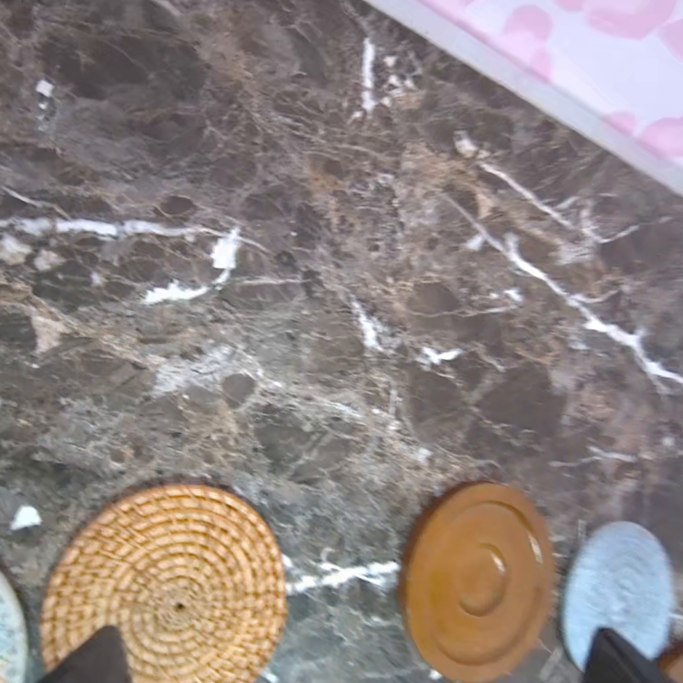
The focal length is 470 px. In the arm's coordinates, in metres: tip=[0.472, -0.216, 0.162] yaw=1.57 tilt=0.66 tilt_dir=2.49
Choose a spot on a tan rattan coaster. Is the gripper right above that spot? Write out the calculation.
Tan rattan coaster: at (170, 568)
Going straight down, the gripper lands at: (225, 510)
Offset right in the image ≈ -0.024 m
Offset up in the image ≈ -0.023 m
Image right, in the arm's axes = (cos(yaw), sin(yaw)) = (cos(1.57), sin(1.57)) = (0.001, 1.000)
Image up, in the arm's axes = (-sin(yaw), cos(yaw)) = (-1.000, 0.001)
Move = offset right · image right + offset up · image up = -0.024 · (0.001, 1.000) + (-0.023) · (-1.000, 0.001) = (0.023, -0.024) m
Goal = tip + move = (0.472, -0.216) + (0.023, -0.024) = (0.495, -0.240) m
Length of the move = √(0.023² + (-0.024)²) = 0.033 m
Lined up (within 0.02 m)? 0.033 ≥ 0.02, so no
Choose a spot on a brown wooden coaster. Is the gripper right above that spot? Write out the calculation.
Brown wooden coaster: at (476, 583)
Going straight down, the gripper lands at: (225, 510)
Offset right in the image ≈ 0.147 m
Offset up in the image ≈ -0.053 m
Image right, in the arm's axes = (cos(yaw), sin(yaw)) = (cos(1.57), sin(1.57)) = (0.001, 1.000)
Image up, in the arm's axes = (-sin(yaw), cos(yaw)) = (-1.000, 0.001)
Move = offset right · image right + offset up · image up = 0.147 · (0.001, 1.000) + (-0.053) · (-1.000, 0.001) = (0.053, 0.147) m
Goal = tip + move = (0.472, -0.216) + (0.053, 0.147) = (0.525, -0.069) m
Length of the move = √(0.053² + 0.147²) = 0.156 m
Lined up (within 0.02 m)? 0.156 ≥ 0.02, so no
